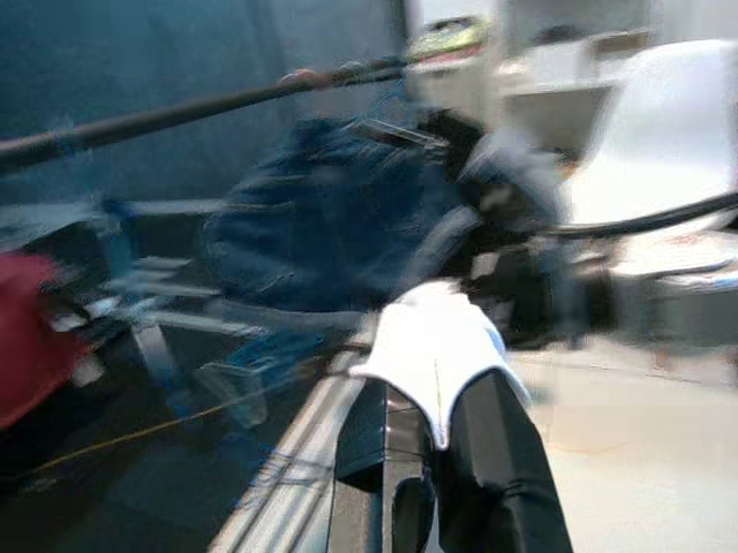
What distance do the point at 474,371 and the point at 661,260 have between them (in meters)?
0.257

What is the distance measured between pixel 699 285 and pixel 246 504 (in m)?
1.087

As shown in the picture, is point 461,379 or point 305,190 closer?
point 461,379

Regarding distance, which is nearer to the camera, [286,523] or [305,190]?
[305,190]

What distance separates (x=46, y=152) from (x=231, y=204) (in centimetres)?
31.4

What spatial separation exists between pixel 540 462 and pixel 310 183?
0.607 meters

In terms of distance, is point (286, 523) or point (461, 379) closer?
point (461, 379)

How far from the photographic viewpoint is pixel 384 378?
0.255 ft

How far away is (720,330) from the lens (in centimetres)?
27.4

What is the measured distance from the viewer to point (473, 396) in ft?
0.236

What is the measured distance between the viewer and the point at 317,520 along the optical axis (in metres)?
1.035

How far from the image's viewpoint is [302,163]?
63.7cm

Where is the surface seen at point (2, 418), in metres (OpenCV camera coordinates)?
(-0.884, 0.347, 1.117)

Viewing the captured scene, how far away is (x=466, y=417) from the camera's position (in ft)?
0.228

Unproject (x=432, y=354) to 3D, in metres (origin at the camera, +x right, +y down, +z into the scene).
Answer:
(0.011, 0.014, 0.083)

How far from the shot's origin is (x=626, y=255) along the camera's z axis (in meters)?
0.295

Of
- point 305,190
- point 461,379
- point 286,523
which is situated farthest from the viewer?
point 286,523

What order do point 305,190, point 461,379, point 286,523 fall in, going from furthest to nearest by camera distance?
point 286,523
point 305,190
point 461,379

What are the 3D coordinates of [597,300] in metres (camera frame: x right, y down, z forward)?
(0.147, 0.017, 0.307)

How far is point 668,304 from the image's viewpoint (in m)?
0.282

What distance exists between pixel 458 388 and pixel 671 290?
0.850 feet

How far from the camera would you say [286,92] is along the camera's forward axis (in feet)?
2.009

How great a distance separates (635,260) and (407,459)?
0.898 ft
